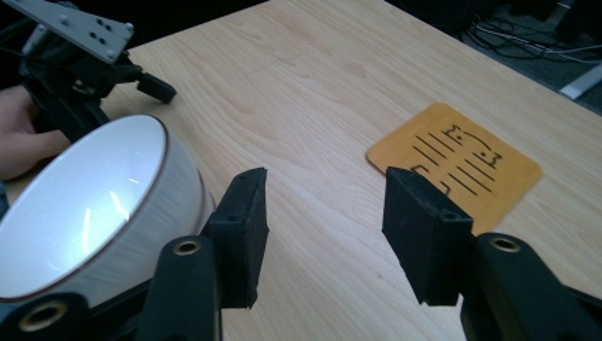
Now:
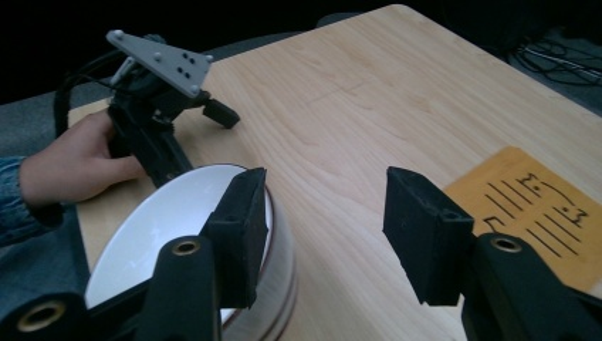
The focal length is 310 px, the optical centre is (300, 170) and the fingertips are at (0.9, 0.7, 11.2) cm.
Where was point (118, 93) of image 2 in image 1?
[30, 61]
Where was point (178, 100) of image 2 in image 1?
[99, 69]
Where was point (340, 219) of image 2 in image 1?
[275, 179]
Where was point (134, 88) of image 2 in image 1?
[46, 56]
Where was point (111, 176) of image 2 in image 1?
[37, 151]
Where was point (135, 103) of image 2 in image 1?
[51, 72]
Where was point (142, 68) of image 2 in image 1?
[57, 37]
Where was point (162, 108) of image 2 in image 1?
[83, 78]
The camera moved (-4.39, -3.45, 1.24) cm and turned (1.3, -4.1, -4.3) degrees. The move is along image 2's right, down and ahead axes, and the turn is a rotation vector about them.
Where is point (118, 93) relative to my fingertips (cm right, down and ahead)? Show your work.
Same point in image 1: (30, 61)
Lens distortion: small
With the camera's turn undone = (30, 61) rotated by (-1.3, 4.1, 4.3) degrees = (77, 57)
Disparity in x = 77 - 118 = -41 px
Pixels from centre = 77 - 300 = -223 px
Depth = (focal length * move right - pixels from centre * move ahead) / disparity = (310 * (-4.39) - (-223) * 1.24) / (-41) = (-1360.9 - (-276.52)) / (-41) = -1084.38 / (-41) = 26.4 cm
Right of the camera: about -15.7 cm
Down from the camera: about -6.6 cm
From the fingertips = (right, down, depth) - fingertips = (-15.7, -6.6, 26.4) - (0.9, 0.7, 11.2) = (-16.6, -7.3, 15.2) cm
Would closing now pinch that exact spot? no
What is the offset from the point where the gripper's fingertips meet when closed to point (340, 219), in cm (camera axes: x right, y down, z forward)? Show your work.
Same point in image 1: (275, 179)
Lens distortion: small
With the camera's turn undone = (275, 179) rotated by (-1.3, 4.1, 4.3) degrees = (296, 185)
Disparity in x = 296 - 340 = -44 px
Pixels from centre = 296 - 300 = -4 px
Depth = (focal length * move right - pixels from centre * move ahead) / disparity = (310 * (-4.39) - (-4) * 1.24) / (-44) = (-1360.9 - (-4.96)) / (-44) = -1355.94 / (-44) = 30.8 cm
Right of the camera = (x - centre x) * depth / focal length = (340 - 300) * 30.8 / 310 = 4.0 cm
Down from the camera = (y - centre y) * depth / focal length = (219 - 170) * 30.8 / 310 = 4.9 cm
From the fingertips = (right, down, depth) - fingertips = (4.0, 4.9, 30.8) - (0.9, 0.7, 11.2) = (3.1, 4.2, 19.6) cm
Would closing now pinch that exact spot? no
